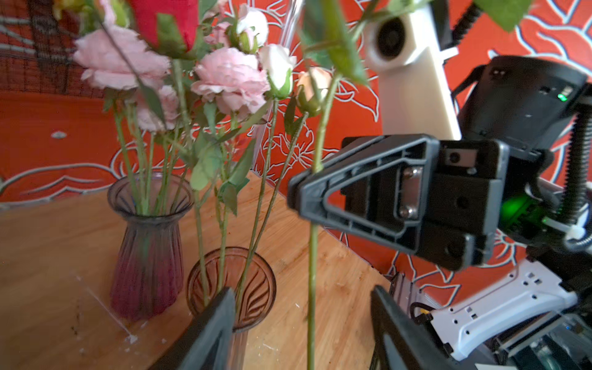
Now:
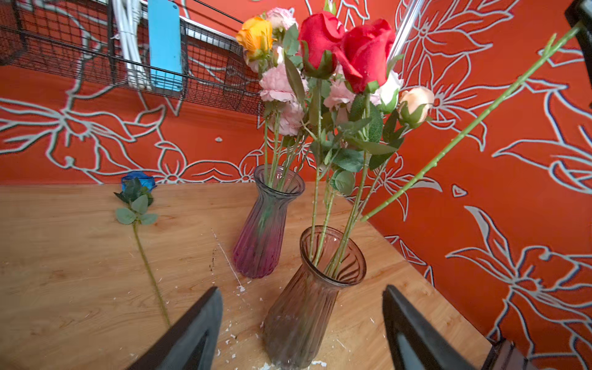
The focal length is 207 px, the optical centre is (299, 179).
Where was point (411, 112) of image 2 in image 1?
[308, 98]
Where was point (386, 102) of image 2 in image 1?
[278, 86]
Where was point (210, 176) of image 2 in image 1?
[61, 189]
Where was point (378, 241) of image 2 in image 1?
[297, 219]
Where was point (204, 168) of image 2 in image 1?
[45, 179]
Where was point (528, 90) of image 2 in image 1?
hidden
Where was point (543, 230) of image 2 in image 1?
hidden
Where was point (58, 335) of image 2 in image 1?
out of view
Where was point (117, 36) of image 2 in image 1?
out of view
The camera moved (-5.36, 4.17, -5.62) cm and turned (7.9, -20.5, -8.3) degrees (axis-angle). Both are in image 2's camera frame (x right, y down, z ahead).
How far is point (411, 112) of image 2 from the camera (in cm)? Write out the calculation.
In image 1: (308, 98)
Lens distortion: small, but non-square pixels can throw off triangulation
Depth ≈ 31.3 cm
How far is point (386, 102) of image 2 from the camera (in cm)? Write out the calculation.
In image 1: (278, 86)
Lens distortion: small, but non-square pixels can throw off triangulation
Depth ≈ 31.5 cm
